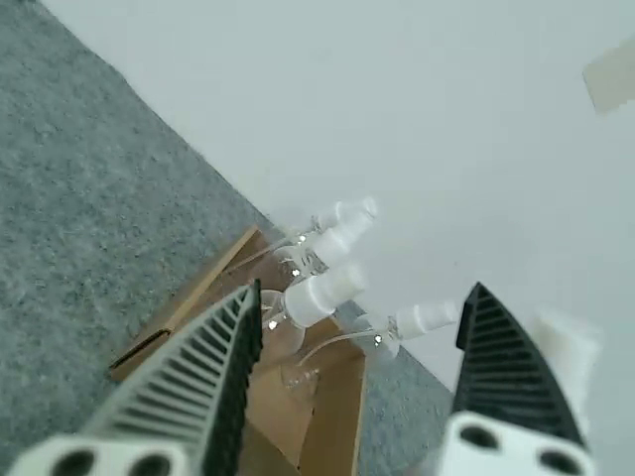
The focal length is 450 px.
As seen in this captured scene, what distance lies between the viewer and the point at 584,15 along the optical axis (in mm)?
467

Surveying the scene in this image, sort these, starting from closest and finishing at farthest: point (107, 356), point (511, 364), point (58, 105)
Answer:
point (511, 364) < point (107, 356) < point (58, 105)

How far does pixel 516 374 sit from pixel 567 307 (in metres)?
0.626

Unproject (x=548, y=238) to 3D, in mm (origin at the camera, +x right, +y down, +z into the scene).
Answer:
(301, -5, 583)

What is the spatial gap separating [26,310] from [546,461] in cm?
22.2

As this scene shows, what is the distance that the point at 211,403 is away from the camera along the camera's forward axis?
0.283 ft

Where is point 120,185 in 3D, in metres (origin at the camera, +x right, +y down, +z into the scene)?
(-0.158, -0.046, 0.364)

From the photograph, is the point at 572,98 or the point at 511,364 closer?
the point at 511,364

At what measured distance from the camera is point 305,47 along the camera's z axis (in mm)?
494

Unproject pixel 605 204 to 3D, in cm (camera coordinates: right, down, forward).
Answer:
(36.0, -4.6, 55.9)

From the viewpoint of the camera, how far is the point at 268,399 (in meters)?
0.309

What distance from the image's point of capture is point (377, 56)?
1.620ft

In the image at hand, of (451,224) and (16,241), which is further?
(451,224)

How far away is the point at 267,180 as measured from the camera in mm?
576

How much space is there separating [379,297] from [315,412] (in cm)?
32.3

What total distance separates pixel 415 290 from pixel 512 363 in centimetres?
55.7

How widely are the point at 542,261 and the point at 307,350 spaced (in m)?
0.393

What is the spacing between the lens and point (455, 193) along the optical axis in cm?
56.5

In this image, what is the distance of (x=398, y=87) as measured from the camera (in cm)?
50.9

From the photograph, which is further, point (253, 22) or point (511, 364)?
point (253, 22)

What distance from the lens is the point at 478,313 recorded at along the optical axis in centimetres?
11.0

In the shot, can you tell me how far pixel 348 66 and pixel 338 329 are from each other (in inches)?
11.57

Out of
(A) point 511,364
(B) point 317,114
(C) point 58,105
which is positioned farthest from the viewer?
(B) point 317,114
